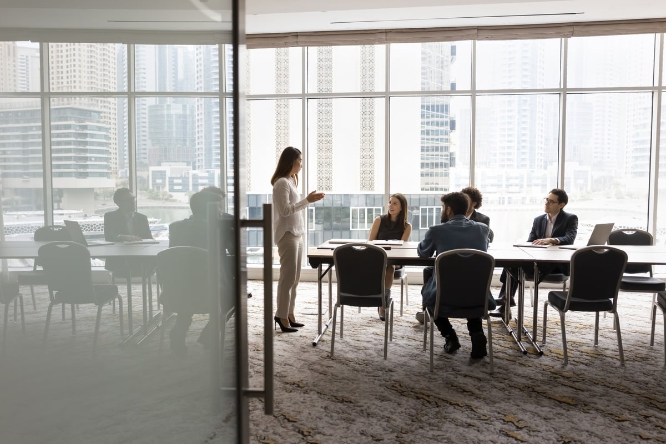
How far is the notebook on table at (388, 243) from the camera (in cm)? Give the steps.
Endpoints: (367, 242), (404, 242)
Real size ≈ 35.6 cm
Size in pixels = 404 − 367 = 37 px
Focal length ≈ 510 px
Depth = focal length × real size ÷ size in pixels = 510 × 35.6 ÷ 37 = 490.7 cm
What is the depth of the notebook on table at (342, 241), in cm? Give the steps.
Endpoints: (326, 241), (358, 241)
Real size ≈ 32.0 cm
Size in pixels = 358 − 326 = 32 px
Depth = focal length × real size ÷ size in pixels = 510 × 32.0 ÷ 32 = 510.0 cm
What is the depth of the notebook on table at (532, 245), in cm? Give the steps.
Endpoints: (513, 244), (549, 246)
Real size ≈ 35.7 cm
Size in pixels = √((549 − 513)² + (246 − 244)²) = 36 px
Depth = focal length × real size ÷ size in pixels = 510 × 35.7 ÷ 36 = 505.8 cm
